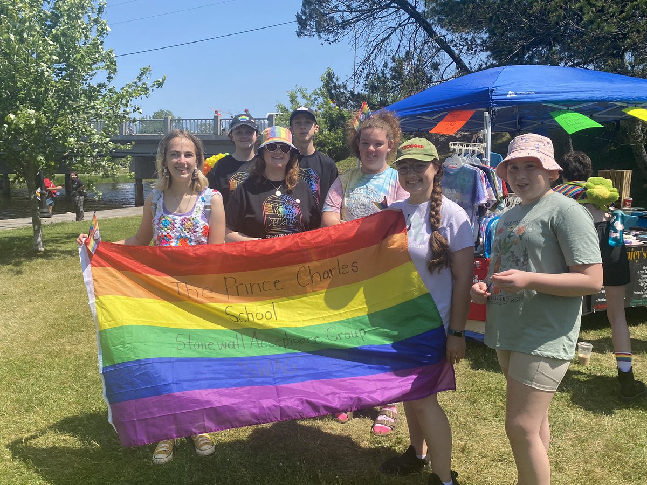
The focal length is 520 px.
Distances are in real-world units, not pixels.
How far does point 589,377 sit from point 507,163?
9.84 ft

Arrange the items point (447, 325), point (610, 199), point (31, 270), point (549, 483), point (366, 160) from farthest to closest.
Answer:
1. point (31, 270)
2. point (610, 199)
3. point (366, 160)
4. point (447, 325)
5. point (549, 483)

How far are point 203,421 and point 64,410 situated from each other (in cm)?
189

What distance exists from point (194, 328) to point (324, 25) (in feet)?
59.1

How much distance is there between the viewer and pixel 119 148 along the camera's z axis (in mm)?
11008

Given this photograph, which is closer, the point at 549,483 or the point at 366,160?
the point at 549,483

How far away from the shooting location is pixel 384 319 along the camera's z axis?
105 inches

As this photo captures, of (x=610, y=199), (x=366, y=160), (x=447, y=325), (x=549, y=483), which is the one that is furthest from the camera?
(x=610, y=199)

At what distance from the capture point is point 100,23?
10.5 meters

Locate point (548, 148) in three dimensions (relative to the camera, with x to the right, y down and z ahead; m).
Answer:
(0.93, -0.39, 2.14)

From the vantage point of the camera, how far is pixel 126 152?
31188 millimetres

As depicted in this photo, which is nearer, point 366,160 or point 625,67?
point 366,160

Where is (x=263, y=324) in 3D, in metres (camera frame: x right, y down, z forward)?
(-0.32, 0.44, 2.75)

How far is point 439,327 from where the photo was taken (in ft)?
8.42

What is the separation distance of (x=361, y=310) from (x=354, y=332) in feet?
0.39

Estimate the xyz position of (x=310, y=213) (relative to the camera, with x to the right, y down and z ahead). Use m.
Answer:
(-0.08, -0.19, 3.38)

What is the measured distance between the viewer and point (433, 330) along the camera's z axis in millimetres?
2566

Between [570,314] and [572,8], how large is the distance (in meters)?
12.9

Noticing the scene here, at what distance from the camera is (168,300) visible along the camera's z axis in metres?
2.79

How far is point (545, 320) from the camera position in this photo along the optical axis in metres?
2.07

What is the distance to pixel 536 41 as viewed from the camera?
554 inches

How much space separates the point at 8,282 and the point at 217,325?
6.95m
